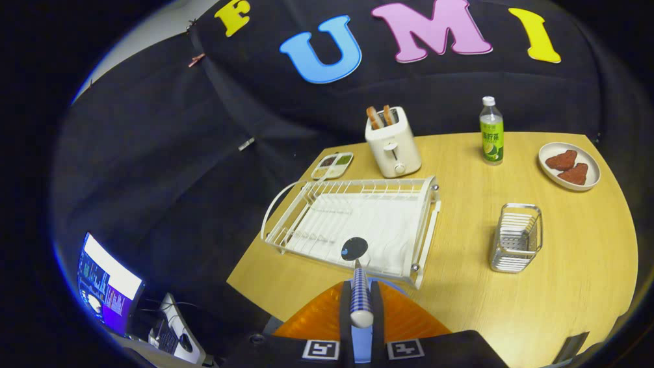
Input: What distance is the surface at (507, 192) from the camera at?
Output: ~357 mm.
Input: What distance is the surface at (500, 158) from the camera at?
Output: ~421 mm.
Input: What distance is the surface at (275, 287) from the camera at?
Output: ~470 mm.
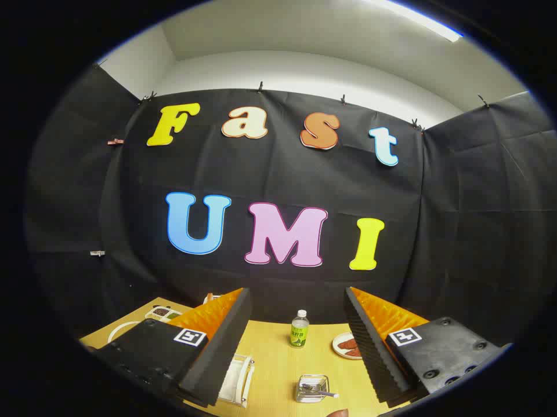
Input: What distance is the surface at (328, 97) from the camera at?
Output: ~957 mm.
Input: What distance is the wooden table at (273, 353) from the camera at?
Output: ~476 mm.
Input: What distance is the surface at (319, 247) from the camera at?
Output: ~824 mm.
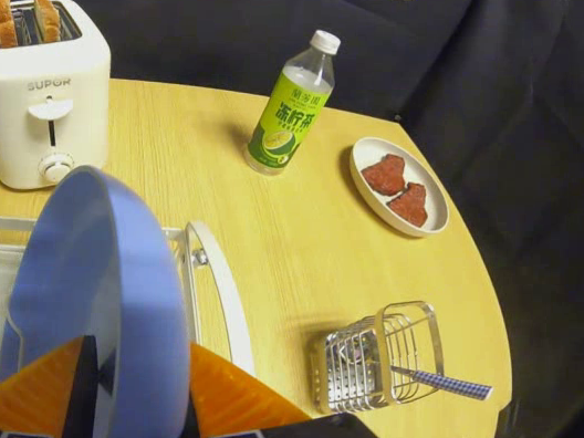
Input: What distance is the surface at (155, 30) from the camera at?
Output: ~478 mm.
Input: What distance is the green-labelled bottle at (290, 110) from the camera at?
Output: ~396 mm.
Input: What distance is the white toaster at (41, 93) from the camera at?
Output: ~210 mm.
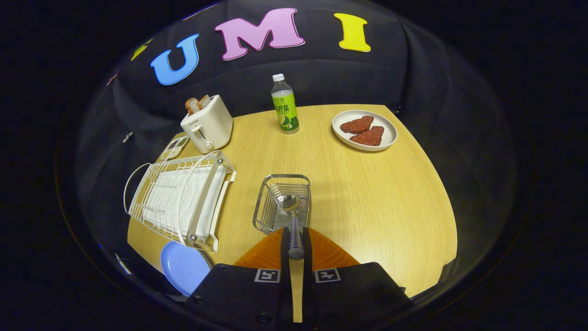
Input: What distance is the basket at (275, 216) from the camera at?
Output: ~273 mm.
Input: What distance is the surface at (313, 79) from the camera at?
Output: ~535 mm.
Input: What distance is the surface at (357, 126) from the camera at?
Output: ~418 mm.
